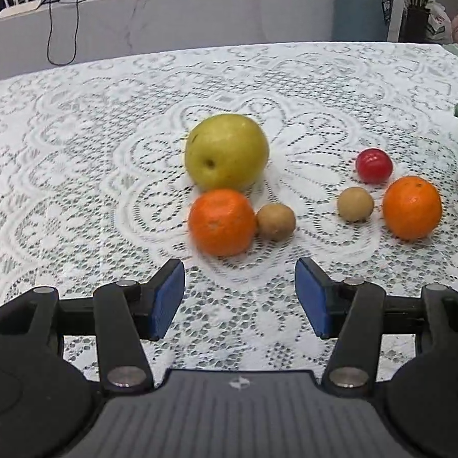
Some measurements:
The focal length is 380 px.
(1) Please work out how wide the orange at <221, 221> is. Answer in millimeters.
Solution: 42 mm
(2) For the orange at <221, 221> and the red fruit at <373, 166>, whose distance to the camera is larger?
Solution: the red fruit
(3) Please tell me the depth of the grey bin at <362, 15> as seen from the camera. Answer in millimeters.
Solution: 1385 mm
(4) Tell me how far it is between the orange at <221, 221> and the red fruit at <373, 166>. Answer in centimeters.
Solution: 13.9 cm
